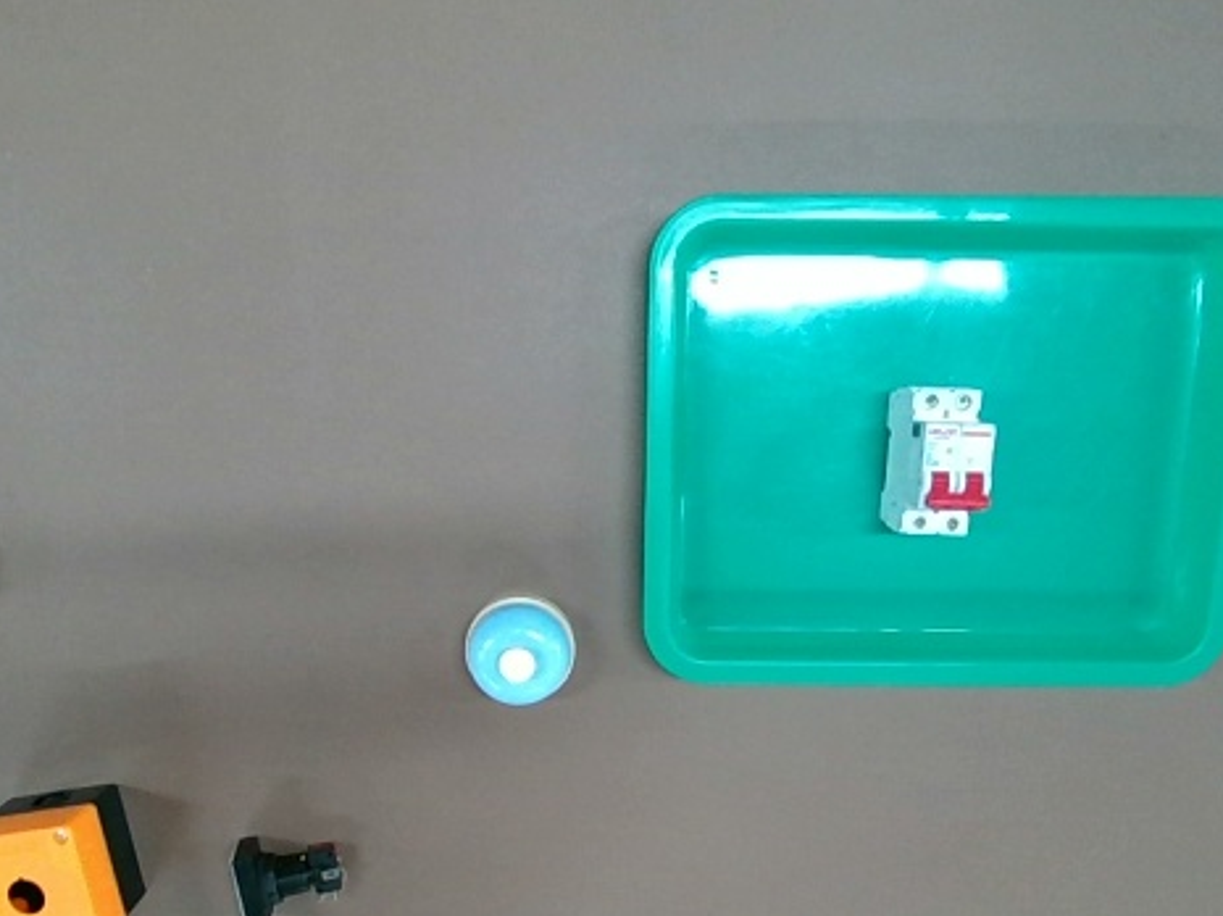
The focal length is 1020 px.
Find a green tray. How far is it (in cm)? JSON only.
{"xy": [695, 617], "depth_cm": 59.7}
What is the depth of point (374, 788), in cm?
62.4
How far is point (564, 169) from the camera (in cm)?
54.8
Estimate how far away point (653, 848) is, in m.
0.630
